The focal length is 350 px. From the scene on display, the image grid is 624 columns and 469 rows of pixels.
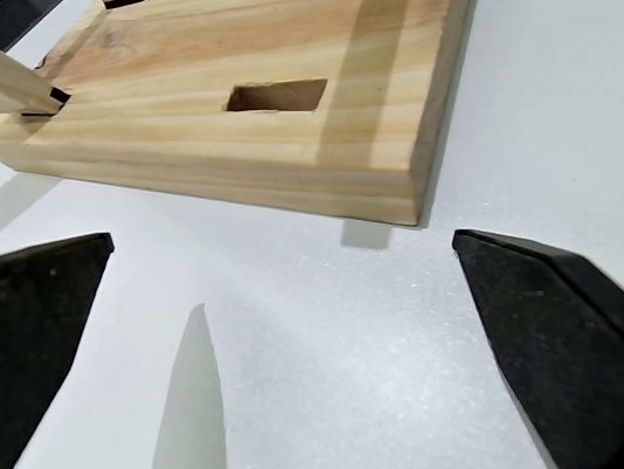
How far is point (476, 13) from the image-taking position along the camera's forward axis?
161mm

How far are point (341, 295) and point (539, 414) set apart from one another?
61 millimetres

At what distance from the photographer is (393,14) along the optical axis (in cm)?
13.4

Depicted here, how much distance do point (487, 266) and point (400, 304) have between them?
33 mm

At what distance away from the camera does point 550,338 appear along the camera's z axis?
0.065 meters

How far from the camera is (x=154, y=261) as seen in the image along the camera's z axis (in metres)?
0.155

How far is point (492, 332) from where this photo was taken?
0.081m

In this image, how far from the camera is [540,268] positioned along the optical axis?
66mm

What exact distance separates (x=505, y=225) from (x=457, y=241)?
34 millimetres

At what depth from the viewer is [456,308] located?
0.104m

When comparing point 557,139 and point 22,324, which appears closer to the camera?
point 22,324

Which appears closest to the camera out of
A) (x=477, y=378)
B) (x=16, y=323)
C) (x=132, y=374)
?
(x=16, y=323)

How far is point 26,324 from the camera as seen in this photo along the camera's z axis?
0.222ft

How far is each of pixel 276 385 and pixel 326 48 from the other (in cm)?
12.3

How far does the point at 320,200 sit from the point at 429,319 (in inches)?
2.14

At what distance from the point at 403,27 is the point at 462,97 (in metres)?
0.036

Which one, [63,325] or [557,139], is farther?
[557,139]

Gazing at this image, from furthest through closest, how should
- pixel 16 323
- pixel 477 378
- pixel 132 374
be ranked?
pixel 132 374, pixel 477 378, pixel 16 323

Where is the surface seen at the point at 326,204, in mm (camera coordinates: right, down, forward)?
(5, -11, 129)

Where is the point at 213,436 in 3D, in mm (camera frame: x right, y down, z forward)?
(-30, 62, 108)

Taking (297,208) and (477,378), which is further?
(297,208)

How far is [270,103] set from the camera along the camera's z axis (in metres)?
0.147

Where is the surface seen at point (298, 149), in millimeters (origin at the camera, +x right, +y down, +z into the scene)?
(-5, -28, 117)
